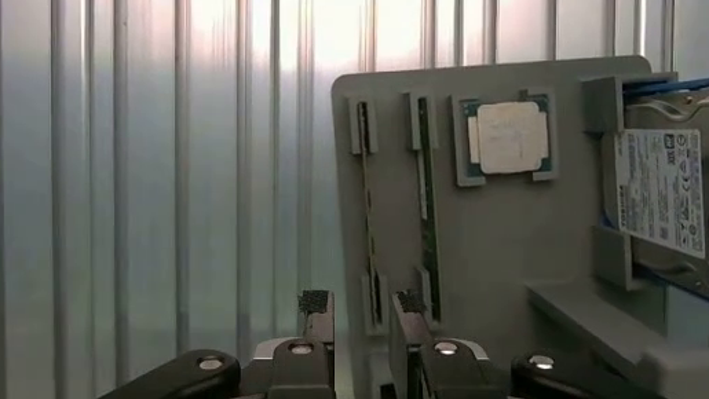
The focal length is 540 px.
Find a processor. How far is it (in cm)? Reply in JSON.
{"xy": [505, 139], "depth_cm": 33.3}
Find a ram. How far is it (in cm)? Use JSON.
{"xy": [368, 208], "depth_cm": 34.2}
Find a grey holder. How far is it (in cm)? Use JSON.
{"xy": [500, 277], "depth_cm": 34.9}
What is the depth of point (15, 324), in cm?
34.9
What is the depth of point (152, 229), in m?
0.350
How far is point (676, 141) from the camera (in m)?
0.268
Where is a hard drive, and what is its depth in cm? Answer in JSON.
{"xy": [687, 193], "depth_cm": 26.2}
